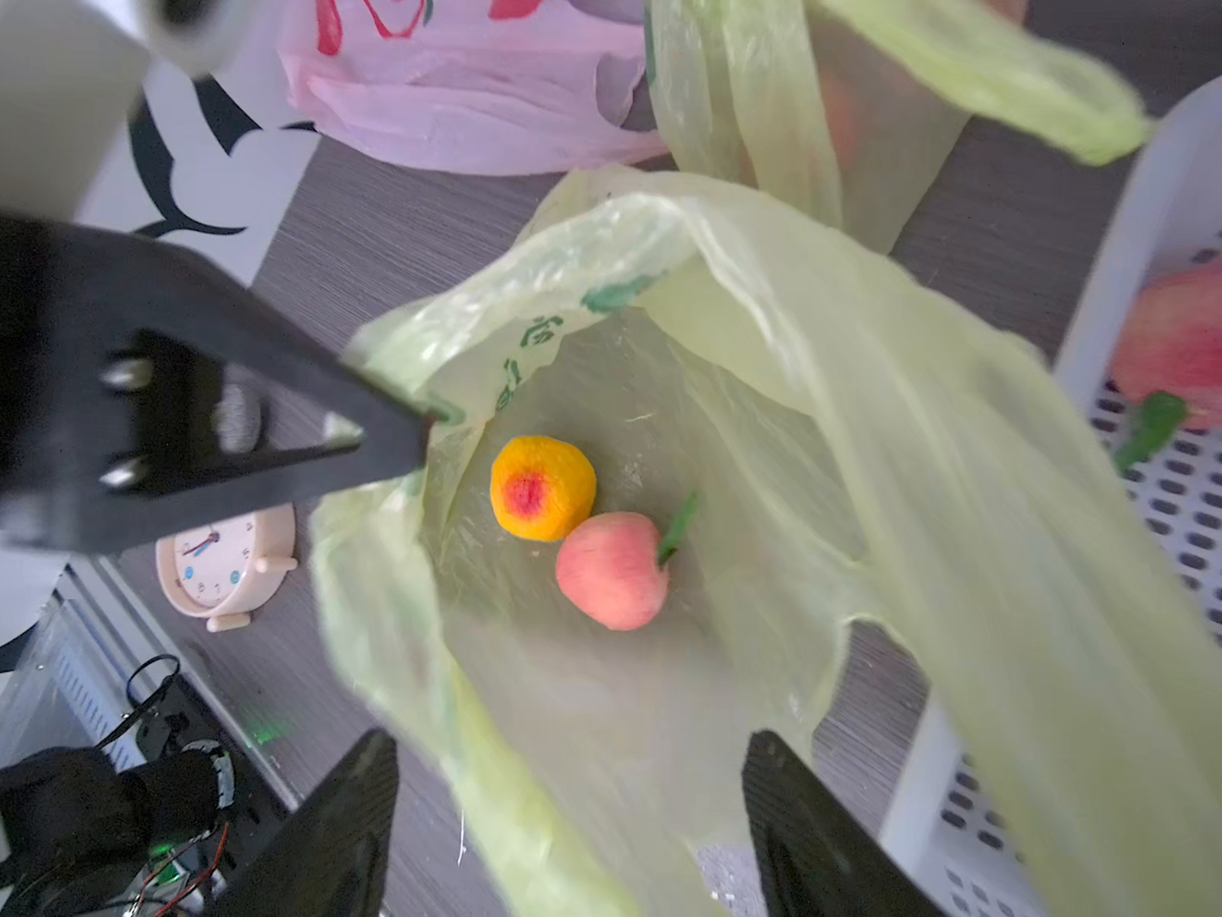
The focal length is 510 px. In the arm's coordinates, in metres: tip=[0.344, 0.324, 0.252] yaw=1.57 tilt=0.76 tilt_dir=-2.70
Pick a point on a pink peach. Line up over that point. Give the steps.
Pink peach: pixel (609, 575)
Where the gripper would land: (732, 635)
Gap right in the picture ≈ -0.059 m
Gap up in the picture ≈ 0.032 m
Picture right, in the arm's axes = (cos(yaw), sin(yaw)) = (cos(1.57), sin(1.57)) = (0.001, 1.000)
Picture up, in the arm's axes = (-sin(yaw), cos(yaw)) = (-1.000, 0.001)
Move = gap right × picture right + gap up × picture up = -0.059 × (0.001, 1.000) + 0.032 × (-1.000, 0.001) = (-0.032, -0.059) m
New position = tip + move = (0.344, 0.324) + (-0.032, -0.059) = (0.312, 0.265) m
Distance to move = √((-0.032)² + (-0.059)²) = 0.067 m
Lined up before moving (within 0.02 m)? 0.067 ≥ 0.02, so no
